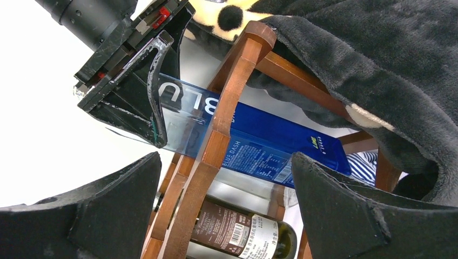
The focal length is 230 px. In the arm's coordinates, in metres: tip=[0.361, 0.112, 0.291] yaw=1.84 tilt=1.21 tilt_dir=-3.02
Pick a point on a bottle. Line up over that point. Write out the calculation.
Bottle: at (241, 233)
Spot straight below the gripper: (215, 161)
Gap right in the picture ≈ 0.100 m
Gap up in the picture ≈ -0.073 m
Picture right, in the arm's axes = (cos(yaw), sin(yaw)) = (cos(1.84), sin(1.84)) = (-0.266, 0.964)
Picture up, in the arm's axes = (-sin(yaw), cos(yaw)) = (-0.964, -0.266)
Move = gap right · picture right + gap up · picture up = 0.100 · (-0.266, 0.964) + (-0.073) · (-0.964, -0.266) = (0.044, 0.116) m
Goal = tip + move = (0.361, 0.112) + (0.044, 0.116) = (0.405, 0.228) m
Distance to move = √(0.044² + 0.116²) = 0.124 m
Lined up before moving (within 0.02 m)? 0.124 ≥ 0.02, so no
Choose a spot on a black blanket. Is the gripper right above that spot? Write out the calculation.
Black blanket: at (376, 47)
Spot straight below the gripper: (215, 161)
Gap right in the picture ≈ 0.132 m
Gap up in the picture ≈ 0.102 m
Picture right, in the arm's axes = (cos(yaw), sin(yaw)) = (cos(1.84), sin(1.84)) = (-0.266, 0.964)
Picture up, in the arm's axes = (-sin(yaw), cos(yaw)) = (-0.964, -0.266)
Move = gap right · picture right + gap up · picture up = 0.132 · (-0.266, 0.964) + 0.102 · (-0.964, -0.266) = (-0.133, 0.100) m
Goal = tip + move = (0.361, 0.112) + (-0.133, 0.100) = (0.228, 0.212) m
Distance to move = √((-0.133)² + 0.100²) = 0.166 m
Lined up (within 0.02 m)? 0.166 ≥ 0.02, so no
